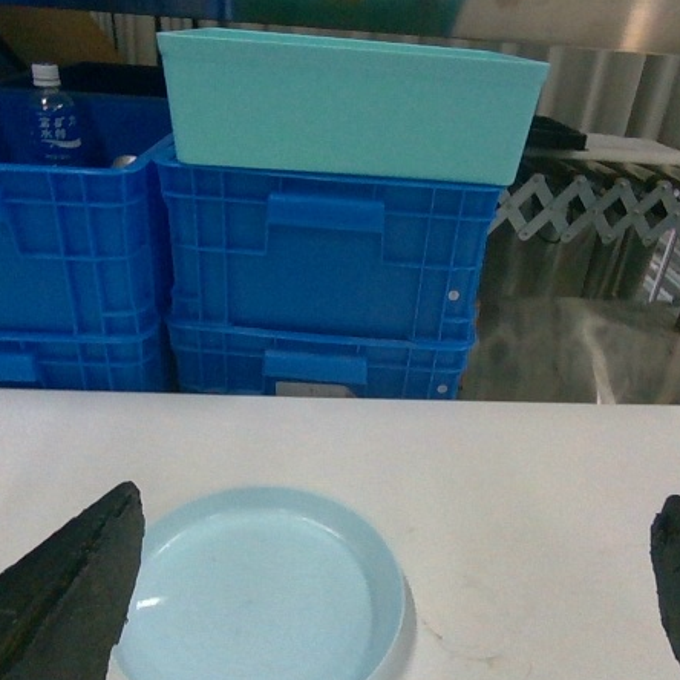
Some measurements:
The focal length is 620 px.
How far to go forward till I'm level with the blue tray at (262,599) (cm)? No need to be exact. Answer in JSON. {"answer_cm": 19}
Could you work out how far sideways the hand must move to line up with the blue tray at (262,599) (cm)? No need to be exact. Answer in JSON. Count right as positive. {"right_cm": -6}
